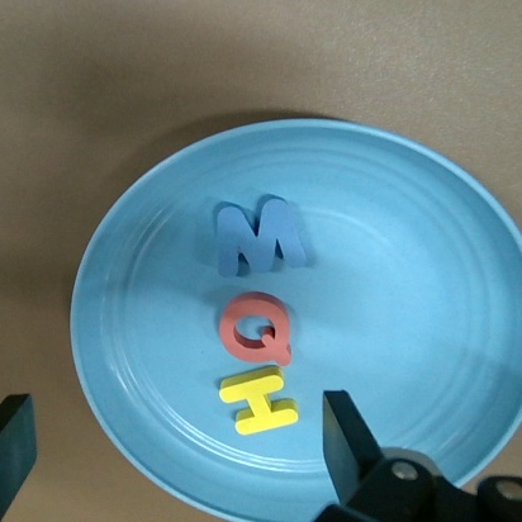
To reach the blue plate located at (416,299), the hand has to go right.
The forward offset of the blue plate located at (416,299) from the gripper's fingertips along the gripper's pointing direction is 2in.
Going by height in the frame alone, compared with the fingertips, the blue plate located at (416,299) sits higher.
